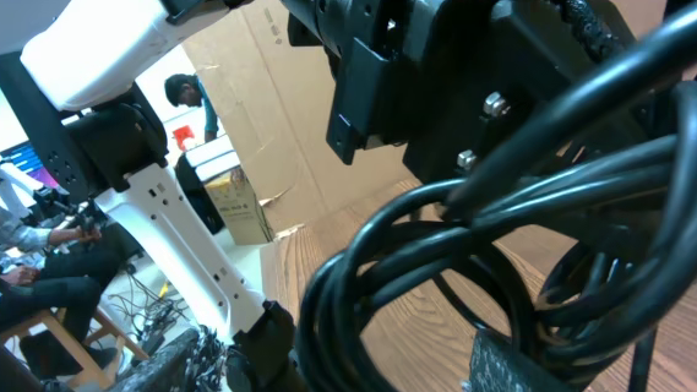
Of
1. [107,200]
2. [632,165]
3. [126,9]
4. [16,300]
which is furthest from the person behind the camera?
[16,300]

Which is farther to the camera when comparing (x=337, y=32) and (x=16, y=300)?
(x=16, y=300)

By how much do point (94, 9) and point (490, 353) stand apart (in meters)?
0.304

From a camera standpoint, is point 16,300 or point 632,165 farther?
point 16,300

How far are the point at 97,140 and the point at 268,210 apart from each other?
67.4cm

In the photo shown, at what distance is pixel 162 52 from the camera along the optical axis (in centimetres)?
27.4

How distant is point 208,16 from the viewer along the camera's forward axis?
0.782ft

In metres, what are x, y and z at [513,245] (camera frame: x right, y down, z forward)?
(0.270, 0.081, 0.647)

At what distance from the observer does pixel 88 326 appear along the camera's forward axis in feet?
6.187

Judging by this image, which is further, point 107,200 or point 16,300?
point 16,300

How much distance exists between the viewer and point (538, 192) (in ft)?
0.264

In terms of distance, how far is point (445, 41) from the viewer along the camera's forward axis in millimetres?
105

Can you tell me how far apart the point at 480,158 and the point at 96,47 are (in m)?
0.279

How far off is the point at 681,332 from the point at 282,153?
801mm

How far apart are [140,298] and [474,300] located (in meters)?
3.077

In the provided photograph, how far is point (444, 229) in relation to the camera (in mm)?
87

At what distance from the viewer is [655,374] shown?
1.276 ft

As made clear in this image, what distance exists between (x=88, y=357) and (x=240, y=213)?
4.616 feet

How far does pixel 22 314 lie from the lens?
5.349 ft

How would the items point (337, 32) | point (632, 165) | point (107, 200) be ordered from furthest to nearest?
point (107, 200) > point (337, 32) > point (632, 165)

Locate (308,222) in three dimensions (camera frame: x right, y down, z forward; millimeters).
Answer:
(-105, 69, 1044)

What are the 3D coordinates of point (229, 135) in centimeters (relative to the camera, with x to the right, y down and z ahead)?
(-27.8, -14.1, 93.4)

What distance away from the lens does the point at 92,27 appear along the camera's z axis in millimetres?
268
